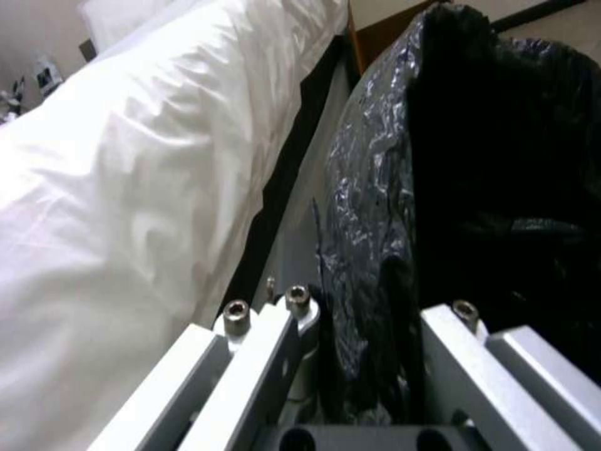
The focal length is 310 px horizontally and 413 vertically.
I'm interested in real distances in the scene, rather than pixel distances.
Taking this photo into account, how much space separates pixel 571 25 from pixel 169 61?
158.2 cm

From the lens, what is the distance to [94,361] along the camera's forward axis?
0.251 m

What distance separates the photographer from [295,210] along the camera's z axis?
0.771m

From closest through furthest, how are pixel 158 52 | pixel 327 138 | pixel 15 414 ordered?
pixel 15 414 → pixel 158 52 → pixel 327 138

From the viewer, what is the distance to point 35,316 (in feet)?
0.748

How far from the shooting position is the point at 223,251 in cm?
42.8

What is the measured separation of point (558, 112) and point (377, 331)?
0.143 meters

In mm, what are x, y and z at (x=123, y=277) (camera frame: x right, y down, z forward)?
(-167, 38, 287)

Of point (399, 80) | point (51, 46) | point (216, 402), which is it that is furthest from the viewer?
point (51, 46)

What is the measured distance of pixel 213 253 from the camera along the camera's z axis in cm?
40.9

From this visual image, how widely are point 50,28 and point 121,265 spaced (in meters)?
2.493

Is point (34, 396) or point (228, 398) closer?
point (228, 398)

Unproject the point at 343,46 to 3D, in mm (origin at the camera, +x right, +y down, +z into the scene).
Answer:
(209, -630, 1450)

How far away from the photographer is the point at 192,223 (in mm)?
380

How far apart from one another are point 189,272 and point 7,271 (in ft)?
0.531

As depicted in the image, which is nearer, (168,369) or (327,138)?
(168,369)

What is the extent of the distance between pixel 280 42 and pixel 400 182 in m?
0.654

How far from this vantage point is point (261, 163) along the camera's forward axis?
54.0 centimetres

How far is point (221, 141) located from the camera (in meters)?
0.460

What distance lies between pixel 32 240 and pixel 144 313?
100mm

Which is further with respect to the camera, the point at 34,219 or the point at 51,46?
the point at 51,46

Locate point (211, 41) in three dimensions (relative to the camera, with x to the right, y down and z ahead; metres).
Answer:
(-0.145, -0.224, 0.499)

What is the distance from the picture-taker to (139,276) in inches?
11.85
